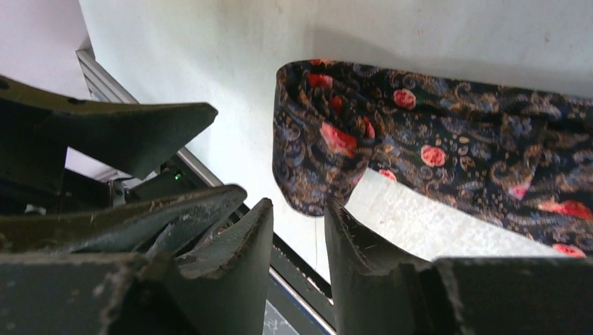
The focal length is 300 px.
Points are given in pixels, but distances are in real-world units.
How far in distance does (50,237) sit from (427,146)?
16.7cm

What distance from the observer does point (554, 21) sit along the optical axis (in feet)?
0.338

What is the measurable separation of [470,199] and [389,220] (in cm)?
6.1

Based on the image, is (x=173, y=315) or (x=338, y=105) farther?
(x=338, y=105)

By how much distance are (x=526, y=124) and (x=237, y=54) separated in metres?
0.185

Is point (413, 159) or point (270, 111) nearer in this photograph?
point (413, 159)

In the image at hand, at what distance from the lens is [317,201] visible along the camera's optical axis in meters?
0.161

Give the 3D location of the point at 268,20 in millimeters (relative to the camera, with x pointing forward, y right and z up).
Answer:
(188, -19, 93)

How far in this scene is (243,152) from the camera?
0.279m

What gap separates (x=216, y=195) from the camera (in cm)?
15.1

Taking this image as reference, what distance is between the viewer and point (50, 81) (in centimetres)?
48.8

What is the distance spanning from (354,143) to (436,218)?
2.99 inches

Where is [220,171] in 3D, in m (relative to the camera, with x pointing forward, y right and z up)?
(0.329, -0.086, -0.004)

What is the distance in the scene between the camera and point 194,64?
0.268 m

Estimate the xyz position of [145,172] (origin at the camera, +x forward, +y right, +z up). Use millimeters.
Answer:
(215, -110, -3)

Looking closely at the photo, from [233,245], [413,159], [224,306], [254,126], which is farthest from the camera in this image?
[254,126]

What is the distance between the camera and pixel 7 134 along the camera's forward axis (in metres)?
0.156

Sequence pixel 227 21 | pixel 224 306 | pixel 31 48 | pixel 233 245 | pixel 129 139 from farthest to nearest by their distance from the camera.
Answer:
1. pixel 31 48
2. pixel 227 21
3. pixel 129 139
4. pixel 233 245
5. pixel 224 306

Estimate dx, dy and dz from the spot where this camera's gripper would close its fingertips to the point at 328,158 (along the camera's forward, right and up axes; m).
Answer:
(-0.005, 0.015, 0.022)

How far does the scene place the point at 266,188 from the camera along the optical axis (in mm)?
281

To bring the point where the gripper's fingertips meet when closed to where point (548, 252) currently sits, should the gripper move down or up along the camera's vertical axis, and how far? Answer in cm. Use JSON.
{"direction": "down", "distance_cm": 2.2}

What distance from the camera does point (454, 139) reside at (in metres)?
0.134

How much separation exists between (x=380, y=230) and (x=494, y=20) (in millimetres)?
137

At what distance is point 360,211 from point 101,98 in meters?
0.507

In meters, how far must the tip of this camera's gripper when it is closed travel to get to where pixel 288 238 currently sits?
0.154

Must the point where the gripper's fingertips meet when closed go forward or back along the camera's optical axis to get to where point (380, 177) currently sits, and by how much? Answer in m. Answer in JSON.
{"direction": "forward", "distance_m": 0.035}

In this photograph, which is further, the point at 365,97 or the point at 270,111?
the point at 270,111
